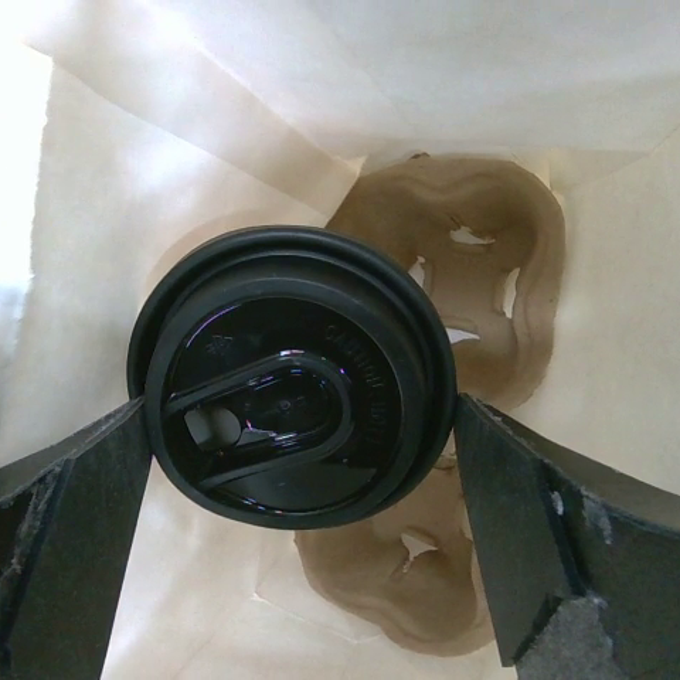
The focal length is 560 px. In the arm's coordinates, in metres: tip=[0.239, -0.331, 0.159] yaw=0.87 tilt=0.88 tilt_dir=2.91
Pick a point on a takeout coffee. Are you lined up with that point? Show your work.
Takeout coffee: pixel (275, 342)
Going straight down, the gripper lands at: (303, 411)
Offset right in the picture ≈ -0.002 m
Offset up in the picture ≈ 0.019 m
Picture right, in the arm's axes = (cos(yaw), sin(yaw)) = (cos(0.87), sin(0.87)) = (0.645, 0.764)
Picture up, in the arm's axes = (-sin(yaw), cos(yaw)) = (-0.764, 0.645)
Move = offset right × picture right + offset up × picture up = -0.002 × (0.645, 0.764) + 0.019 × (-0.764, 0.645) = (-0.016, 0.011) m
Goal = tip + move = (0.239, -0.331) + (-0.016, 0.011) = (0.223, -0.320) m
Distance to move = √((-0.016)² + 0.011²) = 0.019 m
Lined up (within 0.02 m)? 0.019 < 0.02, so yes
